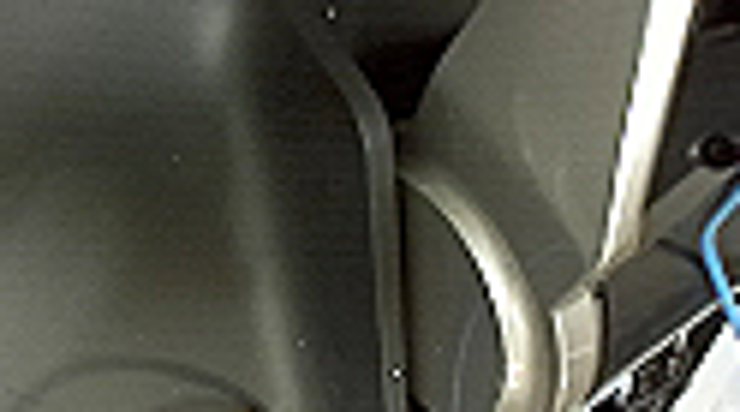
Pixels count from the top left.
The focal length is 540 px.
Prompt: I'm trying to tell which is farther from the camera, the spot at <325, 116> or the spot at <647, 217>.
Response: The spot at <325, 116>.

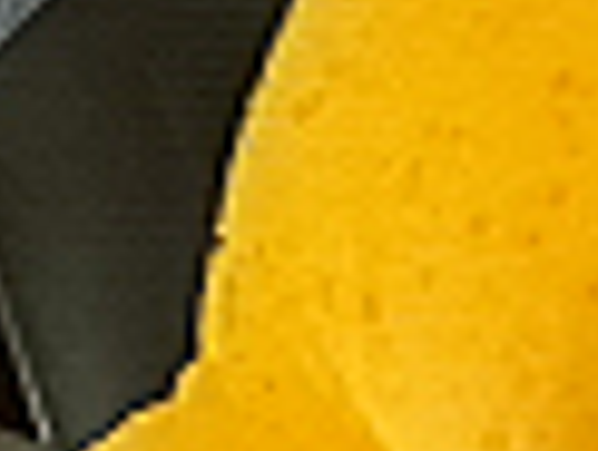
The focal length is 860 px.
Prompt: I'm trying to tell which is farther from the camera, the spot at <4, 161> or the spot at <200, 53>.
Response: The spot at <4, 161>.

